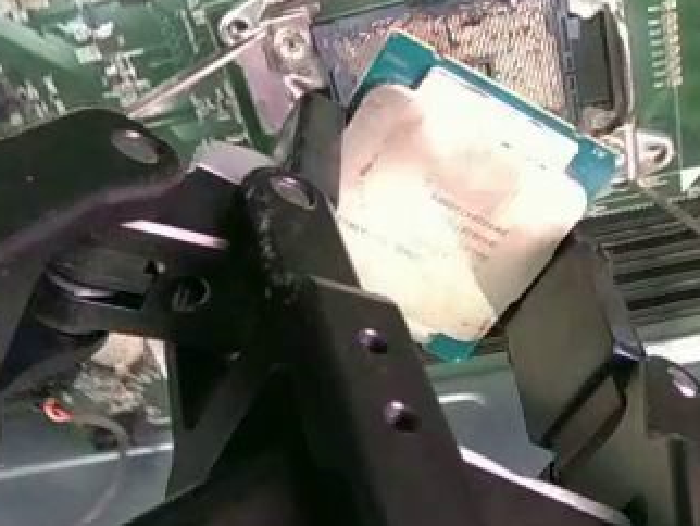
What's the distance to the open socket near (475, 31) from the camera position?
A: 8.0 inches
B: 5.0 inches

A

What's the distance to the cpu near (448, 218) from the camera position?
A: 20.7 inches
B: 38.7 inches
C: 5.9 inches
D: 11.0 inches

C

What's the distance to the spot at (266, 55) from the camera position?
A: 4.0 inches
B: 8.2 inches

B

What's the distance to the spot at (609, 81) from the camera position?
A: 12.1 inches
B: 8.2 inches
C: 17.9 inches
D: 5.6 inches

B

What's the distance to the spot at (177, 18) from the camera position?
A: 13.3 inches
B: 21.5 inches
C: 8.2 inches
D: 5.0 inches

C

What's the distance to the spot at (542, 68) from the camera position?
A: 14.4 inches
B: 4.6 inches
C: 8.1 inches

C

